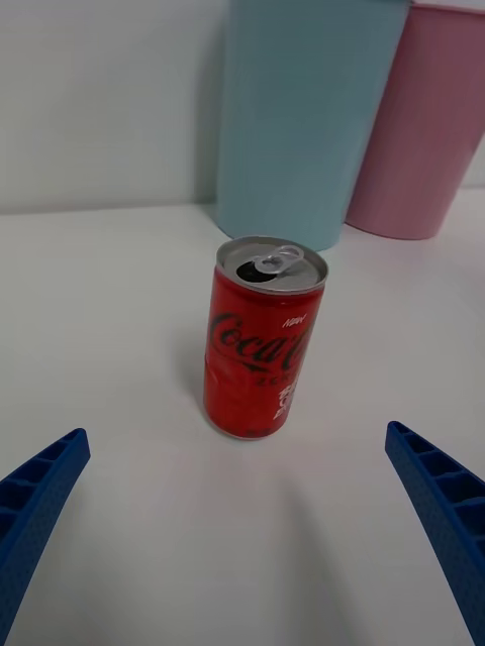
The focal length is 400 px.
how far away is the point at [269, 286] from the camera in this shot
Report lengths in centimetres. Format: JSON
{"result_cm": 17.0}

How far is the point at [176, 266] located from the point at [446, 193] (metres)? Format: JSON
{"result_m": 0.321}

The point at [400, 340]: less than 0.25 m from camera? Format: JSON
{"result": false}

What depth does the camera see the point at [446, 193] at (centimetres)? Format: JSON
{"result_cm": 45.1}

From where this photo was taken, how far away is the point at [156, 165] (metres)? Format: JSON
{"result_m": 0.454}

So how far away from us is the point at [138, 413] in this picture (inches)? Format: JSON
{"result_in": 9.0}

